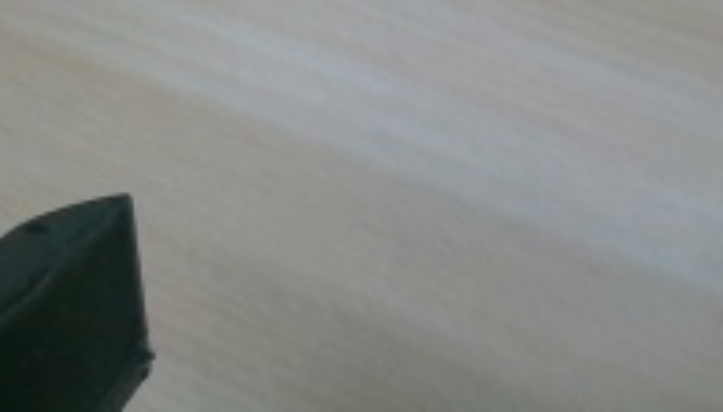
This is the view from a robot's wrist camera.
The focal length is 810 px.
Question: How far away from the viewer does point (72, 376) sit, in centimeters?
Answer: 7.7

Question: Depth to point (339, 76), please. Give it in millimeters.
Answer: 156

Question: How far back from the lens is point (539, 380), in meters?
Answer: 0.124

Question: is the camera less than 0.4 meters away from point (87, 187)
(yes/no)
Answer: yes

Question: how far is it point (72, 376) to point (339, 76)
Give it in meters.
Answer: 0.092

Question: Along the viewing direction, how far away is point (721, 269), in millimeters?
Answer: 127

